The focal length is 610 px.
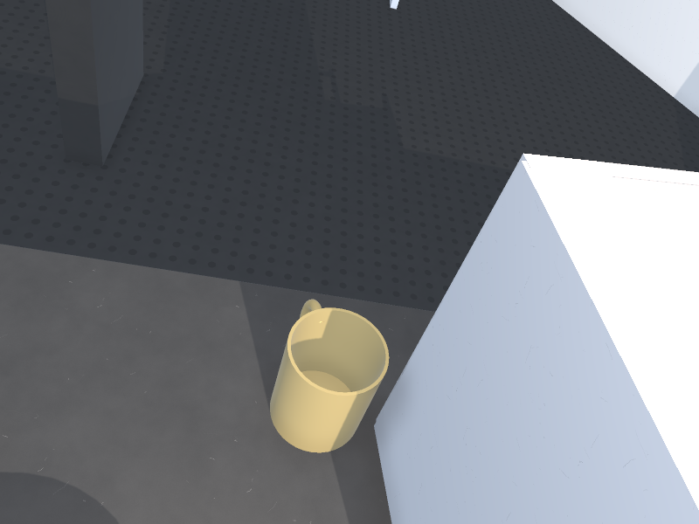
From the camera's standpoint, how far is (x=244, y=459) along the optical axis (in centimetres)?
56.3

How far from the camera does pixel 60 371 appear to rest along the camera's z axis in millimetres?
579

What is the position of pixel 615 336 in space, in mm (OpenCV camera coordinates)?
(126, 35, 289)

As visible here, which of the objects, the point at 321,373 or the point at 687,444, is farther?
the point at 321,373

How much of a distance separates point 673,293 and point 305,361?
38.0 cm

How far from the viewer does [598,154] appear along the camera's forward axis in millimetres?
2719

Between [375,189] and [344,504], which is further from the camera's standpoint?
[375,189]

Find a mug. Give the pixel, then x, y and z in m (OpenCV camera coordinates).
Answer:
(330, 364), at (-0.019, 0.106, 0.630)

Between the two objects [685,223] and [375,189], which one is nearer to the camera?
[685,223]

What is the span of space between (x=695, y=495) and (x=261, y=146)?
2.070 metres

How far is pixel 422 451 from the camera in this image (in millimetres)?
497

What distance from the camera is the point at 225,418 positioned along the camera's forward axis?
1.923 ft

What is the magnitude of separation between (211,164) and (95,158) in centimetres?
36.4

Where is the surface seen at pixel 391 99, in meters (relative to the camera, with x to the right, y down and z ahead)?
(0.182, -0.700, 2.619)

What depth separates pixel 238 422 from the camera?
58.7cm

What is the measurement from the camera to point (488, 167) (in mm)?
2446

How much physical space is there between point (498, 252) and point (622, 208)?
78 mm

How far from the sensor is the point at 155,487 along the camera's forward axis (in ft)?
1.734
